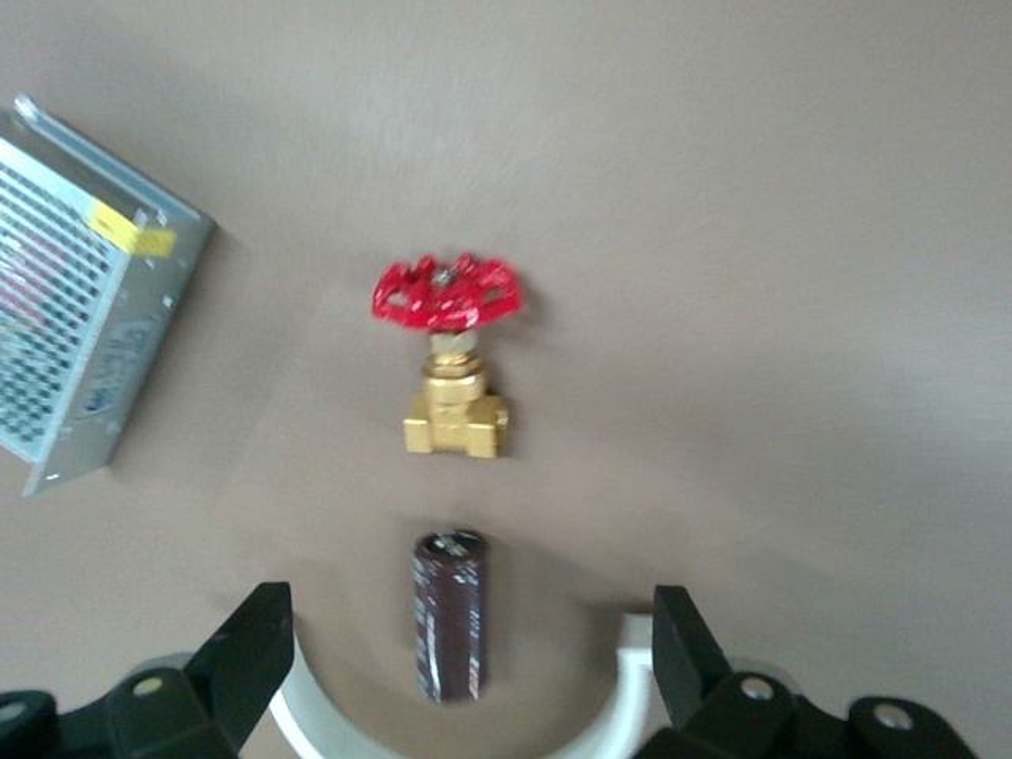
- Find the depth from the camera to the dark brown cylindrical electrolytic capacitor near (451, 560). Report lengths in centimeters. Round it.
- 24 cm
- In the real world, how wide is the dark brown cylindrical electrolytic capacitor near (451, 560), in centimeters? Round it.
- 3 cm
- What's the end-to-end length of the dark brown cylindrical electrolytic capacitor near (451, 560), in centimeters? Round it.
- 7 cm
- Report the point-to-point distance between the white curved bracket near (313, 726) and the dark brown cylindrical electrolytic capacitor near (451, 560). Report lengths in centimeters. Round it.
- 11 cm
